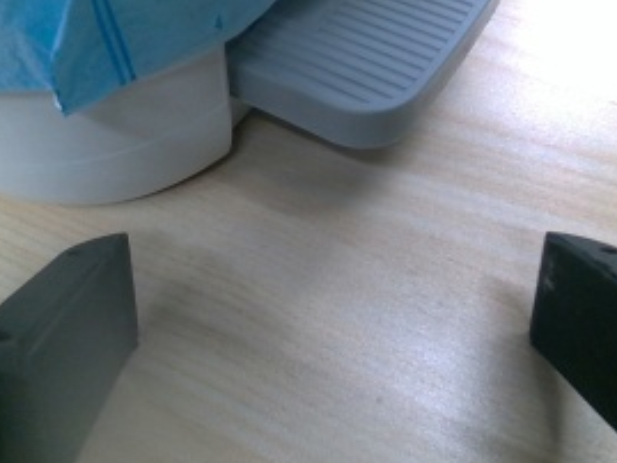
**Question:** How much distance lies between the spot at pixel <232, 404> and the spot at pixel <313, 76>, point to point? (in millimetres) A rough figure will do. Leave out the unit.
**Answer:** 88

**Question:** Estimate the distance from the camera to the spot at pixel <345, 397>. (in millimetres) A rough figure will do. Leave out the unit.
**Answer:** 126

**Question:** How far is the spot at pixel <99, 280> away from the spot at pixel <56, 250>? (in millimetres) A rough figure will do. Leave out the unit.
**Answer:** 75

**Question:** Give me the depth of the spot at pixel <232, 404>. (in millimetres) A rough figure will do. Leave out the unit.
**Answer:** 123

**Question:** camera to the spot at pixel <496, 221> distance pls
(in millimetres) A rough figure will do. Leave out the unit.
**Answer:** 150

